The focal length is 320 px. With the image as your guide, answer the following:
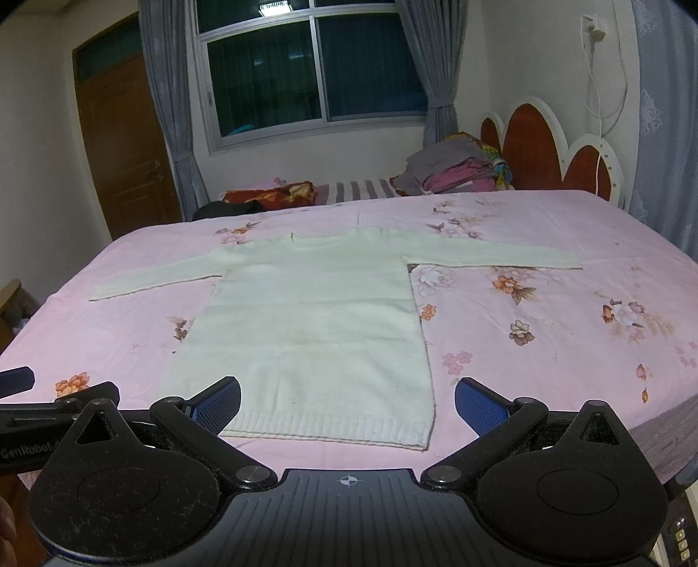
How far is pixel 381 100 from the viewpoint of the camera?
2.003 meters

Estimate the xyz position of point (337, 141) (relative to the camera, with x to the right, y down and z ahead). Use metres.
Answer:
(-0.078, -1.162, 2.132)

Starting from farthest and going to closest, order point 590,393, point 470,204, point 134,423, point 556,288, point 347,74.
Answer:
point 347,74 > point 470,204 > point 556,288 > point 590,393 > point 134,423

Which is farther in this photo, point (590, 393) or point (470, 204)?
point (470, 204)

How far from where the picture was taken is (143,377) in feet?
1.321

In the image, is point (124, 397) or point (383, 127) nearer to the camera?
point (124, 397)

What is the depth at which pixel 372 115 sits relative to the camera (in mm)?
2055

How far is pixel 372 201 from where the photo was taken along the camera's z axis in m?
0.919

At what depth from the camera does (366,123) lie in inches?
81.68

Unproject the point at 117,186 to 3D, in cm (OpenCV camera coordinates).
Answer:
(-197.7, -99.9, 212.9)

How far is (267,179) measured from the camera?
2262 mm

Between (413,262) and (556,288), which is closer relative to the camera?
(556,288)

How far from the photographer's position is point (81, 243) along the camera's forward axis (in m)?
2.087

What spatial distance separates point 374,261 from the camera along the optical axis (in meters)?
0.622

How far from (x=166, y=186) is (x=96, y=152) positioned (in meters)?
0.857

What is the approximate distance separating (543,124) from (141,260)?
178.6 cm

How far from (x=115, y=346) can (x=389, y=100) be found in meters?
2.289

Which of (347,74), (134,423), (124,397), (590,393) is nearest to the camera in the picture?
(134,423)

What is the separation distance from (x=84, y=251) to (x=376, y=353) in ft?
9.669

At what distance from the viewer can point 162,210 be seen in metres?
2.269

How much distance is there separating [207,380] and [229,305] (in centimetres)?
18.0

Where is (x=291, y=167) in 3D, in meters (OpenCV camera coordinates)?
(-0.421, -0.996, 2.227)

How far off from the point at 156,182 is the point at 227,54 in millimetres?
1158
